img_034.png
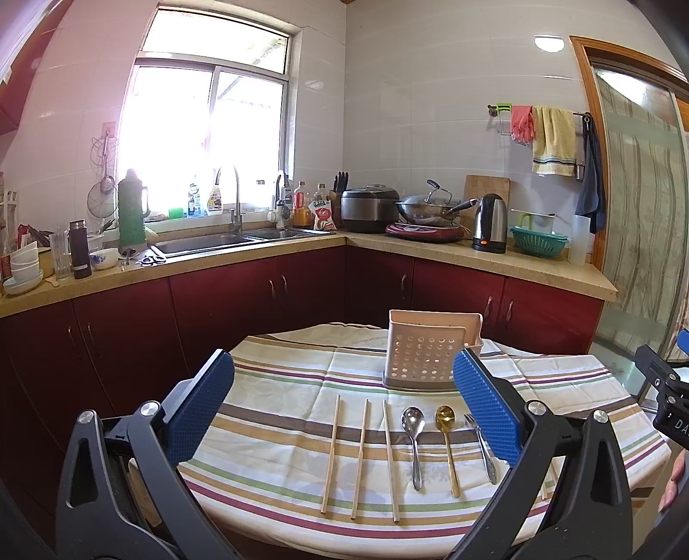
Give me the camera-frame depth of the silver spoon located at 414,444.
34.0 centimetres

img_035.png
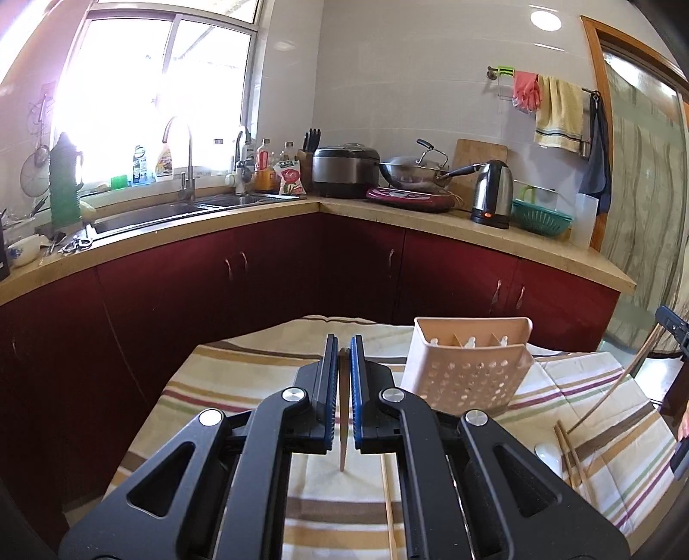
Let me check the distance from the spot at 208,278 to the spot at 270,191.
66.8 centimetres

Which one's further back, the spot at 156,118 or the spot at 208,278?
the spot at 156,118

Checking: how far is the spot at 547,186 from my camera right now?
89.7 centimetres

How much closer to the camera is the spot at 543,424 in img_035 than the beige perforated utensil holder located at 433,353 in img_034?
15.9 centimetres

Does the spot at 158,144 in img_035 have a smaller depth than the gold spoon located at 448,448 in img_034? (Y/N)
N

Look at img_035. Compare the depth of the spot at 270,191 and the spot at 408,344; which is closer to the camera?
the spot at 408,344

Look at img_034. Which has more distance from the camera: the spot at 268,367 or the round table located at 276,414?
the spot at 268,367

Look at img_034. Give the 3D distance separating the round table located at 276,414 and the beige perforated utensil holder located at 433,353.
29.7 centimetres

